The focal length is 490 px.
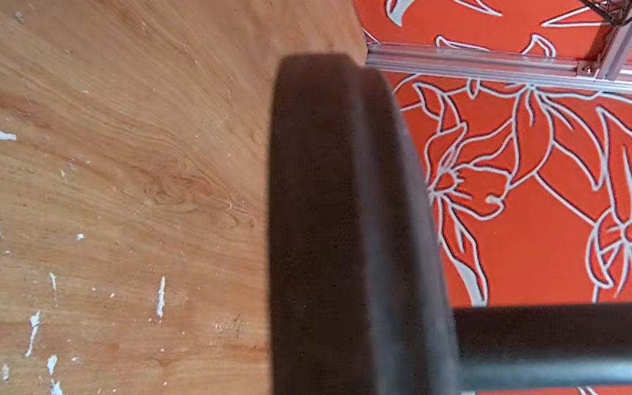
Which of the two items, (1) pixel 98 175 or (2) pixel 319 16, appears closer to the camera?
(1) pixel 98 175

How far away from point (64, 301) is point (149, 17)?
16.9cm

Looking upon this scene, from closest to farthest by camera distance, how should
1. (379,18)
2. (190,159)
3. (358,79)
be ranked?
1. (358,79)
2. (190,159)
3. (379,18)

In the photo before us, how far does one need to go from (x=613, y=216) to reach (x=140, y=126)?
2.248 feet

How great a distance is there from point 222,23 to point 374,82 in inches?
14.52

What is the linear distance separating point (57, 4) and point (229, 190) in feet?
0.673

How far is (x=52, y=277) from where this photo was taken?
0.957 ft

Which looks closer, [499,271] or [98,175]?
[98,175]

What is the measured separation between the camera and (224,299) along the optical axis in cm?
46.9

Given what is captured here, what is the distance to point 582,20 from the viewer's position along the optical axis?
66.9cm

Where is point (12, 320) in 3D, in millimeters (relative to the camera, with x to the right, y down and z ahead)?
(-147, 57, 272)

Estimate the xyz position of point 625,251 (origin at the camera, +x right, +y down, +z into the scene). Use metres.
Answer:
(0.477, 0.077, 0.688)

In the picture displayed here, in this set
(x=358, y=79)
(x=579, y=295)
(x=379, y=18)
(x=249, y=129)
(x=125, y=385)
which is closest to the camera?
(x=358, y=79)

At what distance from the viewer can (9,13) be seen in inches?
9.94

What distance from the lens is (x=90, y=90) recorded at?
0.300 meters

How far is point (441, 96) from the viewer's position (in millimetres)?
845

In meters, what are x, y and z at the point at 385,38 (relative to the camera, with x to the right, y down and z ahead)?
(0.126, -0.257, 0.847)

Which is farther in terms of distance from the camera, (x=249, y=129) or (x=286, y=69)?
(x=249, y=129)

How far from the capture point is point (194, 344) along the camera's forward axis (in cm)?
43.2

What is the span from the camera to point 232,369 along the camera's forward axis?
0.500 meters

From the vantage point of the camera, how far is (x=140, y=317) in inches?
14.29

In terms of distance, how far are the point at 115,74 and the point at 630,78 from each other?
2.478 ft

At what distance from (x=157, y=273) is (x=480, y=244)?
54.1 cm
